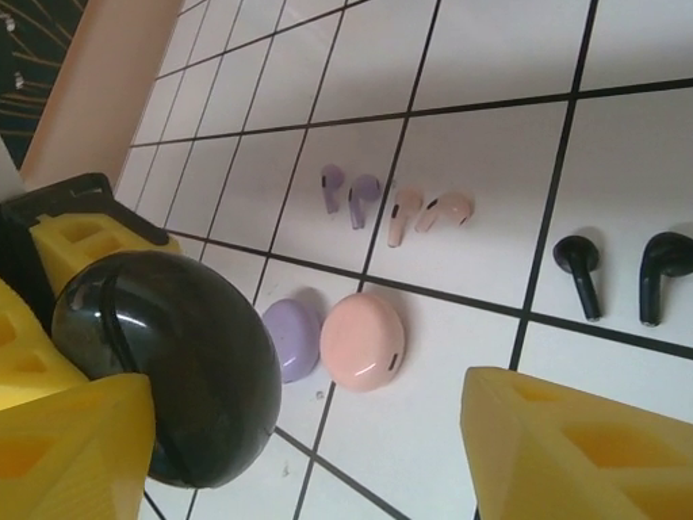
Prompt: Does a forward translation of 2.8 inches carry the gripper's fingertips past the point level with the lilac case at (291, 337)?
Response: no

Prompt: Considering only straight-line distance, is the pink case at (363, 341) more than 3 inches from the gripper's fingertips?
Response: yes

